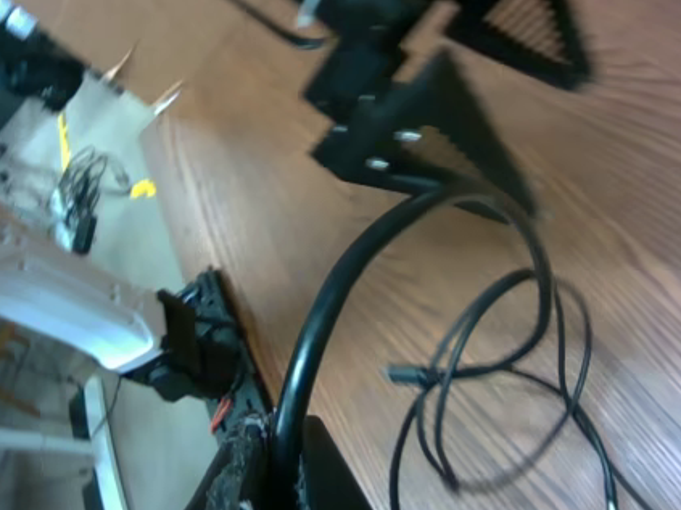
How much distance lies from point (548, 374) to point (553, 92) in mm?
275

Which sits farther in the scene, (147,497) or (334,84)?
(147,497)

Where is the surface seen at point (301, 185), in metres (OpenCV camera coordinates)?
(-0.051, -0.089, 0.668)

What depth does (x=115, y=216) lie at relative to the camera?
2.63 m

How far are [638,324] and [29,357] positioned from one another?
2.66 metres

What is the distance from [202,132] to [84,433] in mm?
1642

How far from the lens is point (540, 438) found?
424 mm

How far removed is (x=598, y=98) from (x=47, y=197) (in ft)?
11.07

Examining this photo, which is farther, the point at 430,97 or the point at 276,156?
the point at 276,156

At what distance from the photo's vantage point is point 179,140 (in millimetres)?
866

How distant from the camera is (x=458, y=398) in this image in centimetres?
46.8

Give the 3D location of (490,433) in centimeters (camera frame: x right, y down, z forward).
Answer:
(12.2, 14.7, 44.5)

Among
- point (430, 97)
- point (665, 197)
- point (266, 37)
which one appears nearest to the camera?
point (430, 97)

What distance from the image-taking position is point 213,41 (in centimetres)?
88.8

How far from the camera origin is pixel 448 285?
1.678 ft

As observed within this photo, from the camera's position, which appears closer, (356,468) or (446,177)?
(446,177)

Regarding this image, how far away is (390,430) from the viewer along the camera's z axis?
0.49 metres

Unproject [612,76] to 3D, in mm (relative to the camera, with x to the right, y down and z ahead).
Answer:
(251, -166, 503)

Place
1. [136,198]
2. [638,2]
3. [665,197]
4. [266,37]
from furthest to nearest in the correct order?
[136,198], [266,37], [638,2], [665,197]

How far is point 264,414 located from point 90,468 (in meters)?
1.65

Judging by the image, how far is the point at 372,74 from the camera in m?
0.20

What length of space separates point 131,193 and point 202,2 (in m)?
1.98

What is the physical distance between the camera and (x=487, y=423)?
0.45 m
